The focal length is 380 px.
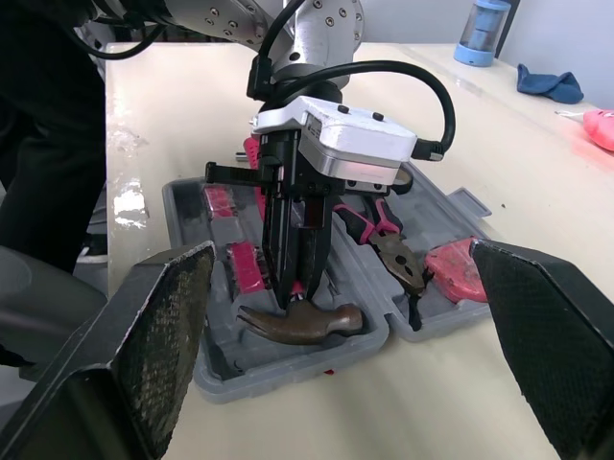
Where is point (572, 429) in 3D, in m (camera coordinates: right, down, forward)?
(0.046, 0.035, 0.064)

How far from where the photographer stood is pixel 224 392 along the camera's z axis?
0.196m

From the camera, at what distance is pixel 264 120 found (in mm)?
222

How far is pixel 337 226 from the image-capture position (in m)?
0.303

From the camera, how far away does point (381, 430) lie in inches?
8.53

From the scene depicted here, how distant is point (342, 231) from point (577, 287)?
0.764ft

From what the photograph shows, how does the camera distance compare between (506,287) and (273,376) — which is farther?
(273,376)

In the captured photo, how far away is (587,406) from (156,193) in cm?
35.5

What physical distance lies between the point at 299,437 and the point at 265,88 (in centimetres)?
20.2

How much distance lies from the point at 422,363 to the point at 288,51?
0.214m

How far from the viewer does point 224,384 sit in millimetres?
200

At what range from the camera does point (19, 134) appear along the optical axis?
2.880 ft

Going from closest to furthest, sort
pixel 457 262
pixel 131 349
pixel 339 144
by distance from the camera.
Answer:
pixel 131 349 → pixel 339 144 → pixel 457 262

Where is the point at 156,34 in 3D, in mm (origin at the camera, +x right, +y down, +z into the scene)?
(-115, -148, 292)

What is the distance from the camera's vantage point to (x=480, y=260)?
9.8 centimetres

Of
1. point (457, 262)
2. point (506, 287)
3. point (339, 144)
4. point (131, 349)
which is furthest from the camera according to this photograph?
point (457, 262)

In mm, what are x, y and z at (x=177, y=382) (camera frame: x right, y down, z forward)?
(-25, 31, 74)

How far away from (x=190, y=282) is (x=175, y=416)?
0.027m

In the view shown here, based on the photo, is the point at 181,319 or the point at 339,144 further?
the point at 339,144

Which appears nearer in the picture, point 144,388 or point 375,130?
point 144,388

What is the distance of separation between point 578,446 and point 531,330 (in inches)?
0.81

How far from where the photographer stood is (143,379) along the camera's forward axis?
0.062 metres

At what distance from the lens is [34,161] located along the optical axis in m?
0.804
